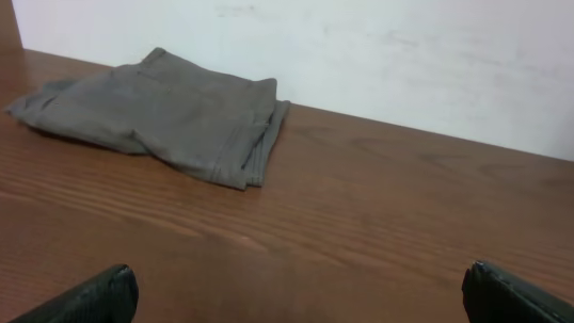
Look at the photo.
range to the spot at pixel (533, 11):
18.6 inches
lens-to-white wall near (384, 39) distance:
20.5 inches
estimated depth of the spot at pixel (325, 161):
18.2 inches
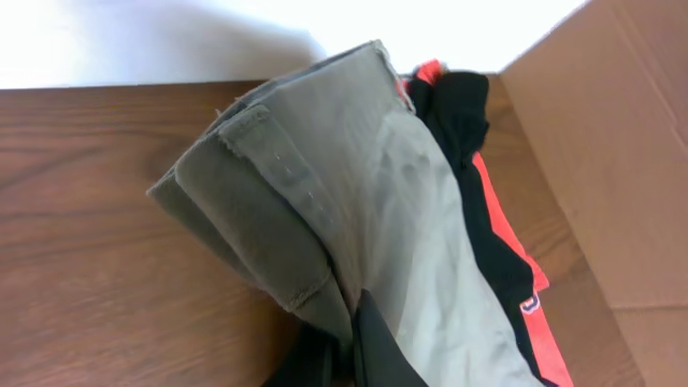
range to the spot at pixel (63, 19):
9.3 inches
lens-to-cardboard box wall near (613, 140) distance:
18.3 inches
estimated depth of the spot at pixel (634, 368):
19.2 inches
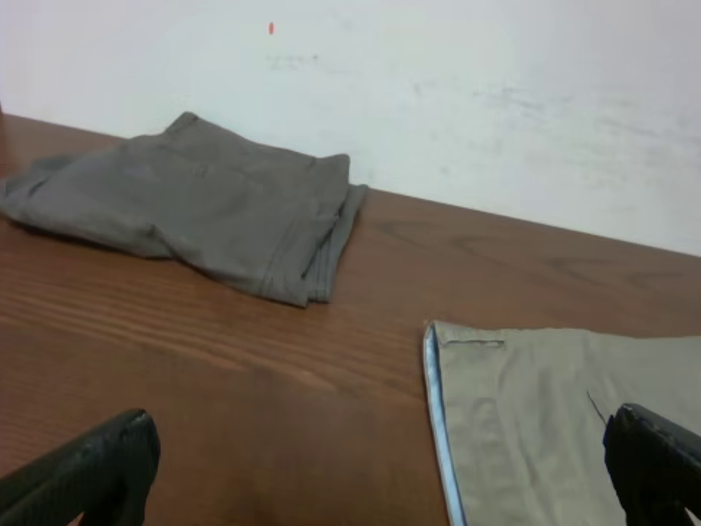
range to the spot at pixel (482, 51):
19.5 inches
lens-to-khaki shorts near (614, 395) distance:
13.6 inches
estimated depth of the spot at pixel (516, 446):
11.6 inches
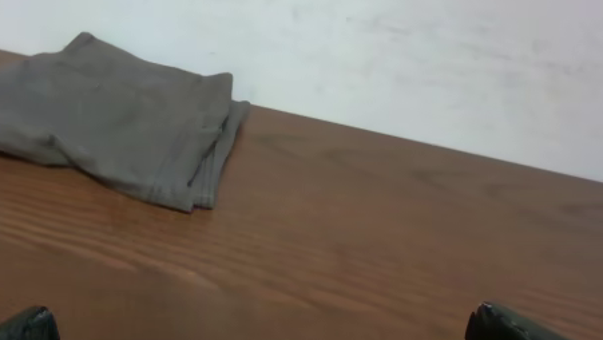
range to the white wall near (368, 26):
21.3 inches
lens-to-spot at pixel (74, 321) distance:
10.3 inches
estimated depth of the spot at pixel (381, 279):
14.4 inches
